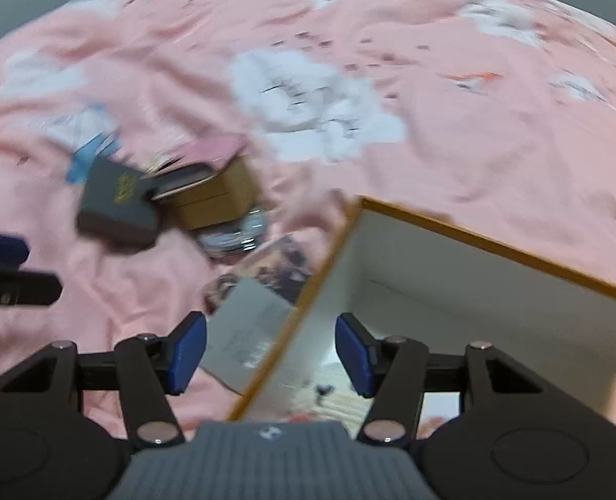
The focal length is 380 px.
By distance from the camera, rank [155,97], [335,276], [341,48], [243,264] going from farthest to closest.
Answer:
[341,48], [155,97], [243,264], [335,276]

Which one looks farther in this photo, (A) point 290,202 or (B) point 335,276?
(A) point 290,202

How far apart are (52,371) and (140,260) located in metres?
0.249

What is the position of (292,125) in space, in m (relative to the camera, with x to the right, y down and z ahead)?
(-0.016, -0.142, 0.432)

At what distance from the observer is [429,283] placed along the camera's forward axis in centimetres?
29.0

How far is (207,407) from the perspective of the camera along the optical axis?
249 mm

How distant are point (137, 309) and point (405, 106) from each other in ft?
1.059

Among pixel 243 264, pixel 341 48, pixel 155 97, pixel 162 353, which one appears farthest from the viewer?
pixel 341 48

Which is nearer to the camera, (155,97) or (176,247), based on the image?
(176,247)

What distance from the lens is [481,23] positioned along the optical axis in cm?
58.2

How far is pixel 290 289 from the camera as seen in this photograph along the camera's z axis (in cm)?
30.4

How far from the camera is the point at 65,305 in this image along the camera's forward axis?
263 mm

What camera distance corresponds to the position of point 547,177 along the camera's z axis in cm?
31.4

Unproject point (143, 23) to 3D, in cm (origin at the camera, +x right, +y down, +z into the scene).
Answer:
(-27.4, -38.7, 54.9)

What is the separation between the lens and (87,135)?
1.222 feet

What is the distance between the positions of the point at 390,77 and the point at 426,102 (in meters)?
0.071

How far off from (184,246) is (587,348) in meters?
0.354

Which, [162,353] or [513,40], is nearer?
[162,353]

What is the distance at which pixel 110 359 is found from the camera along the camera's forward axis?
0.274ft

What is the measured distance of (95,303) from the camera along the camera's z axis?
0.912 ft

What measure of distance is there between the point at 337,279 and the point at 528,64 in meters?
0.481

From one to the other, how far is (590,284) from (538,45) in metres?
0.534

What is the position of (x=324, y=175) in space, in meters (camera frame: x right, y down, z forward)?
(0.015, -0.065, 0.342)
